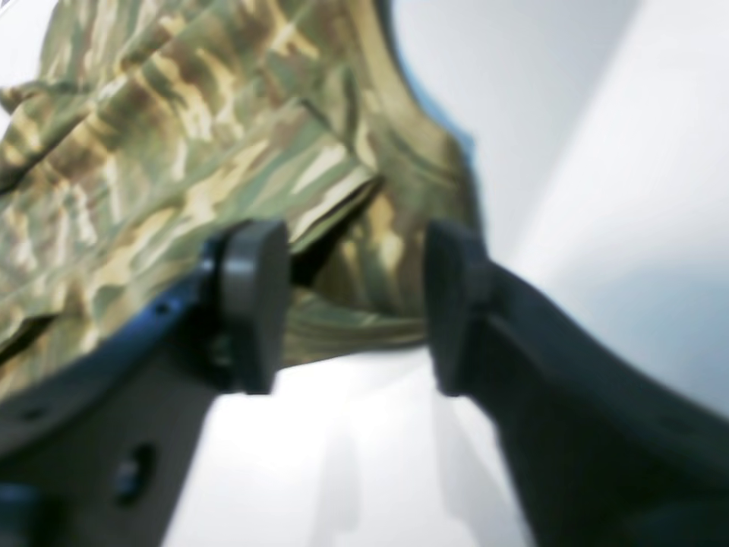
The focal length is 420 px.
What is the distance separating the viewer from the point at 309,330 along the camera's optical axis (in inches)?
7.44

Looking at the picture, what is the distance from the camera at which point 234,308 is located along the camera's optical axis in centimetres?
8.2

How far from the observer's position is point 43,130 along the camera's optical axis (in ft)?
1.026

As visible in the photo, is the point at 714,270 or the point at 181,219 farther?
the point at 181,219

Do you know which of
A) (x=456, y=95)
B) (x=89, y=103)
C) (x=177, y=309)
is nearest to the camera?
(x=177, y=309)

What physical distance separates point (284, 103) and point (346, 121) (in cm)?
4.4

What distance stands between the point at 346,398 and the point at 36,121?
0.330m

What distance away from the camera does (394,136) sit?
191 millimetres

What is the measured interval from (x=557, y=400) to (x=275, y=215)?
17.0cm

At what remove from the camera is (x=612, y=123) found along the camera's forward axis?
6.67 inches

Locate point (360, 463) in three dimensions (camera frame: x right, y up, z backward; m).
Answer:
(-0.002, -0.085, -0.186)

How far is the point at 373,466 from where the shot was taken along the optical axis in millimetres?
183

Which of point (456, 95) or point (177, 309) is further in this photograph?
point (456, 95)

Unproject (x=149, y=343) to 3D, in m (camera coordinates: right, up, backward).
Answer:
(-0.037, -0.012, -0.070)

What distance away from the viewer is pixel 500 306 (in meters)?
0.080

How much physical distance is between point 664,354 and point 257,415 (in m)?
0.179

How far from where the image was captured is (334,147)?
0.679ft
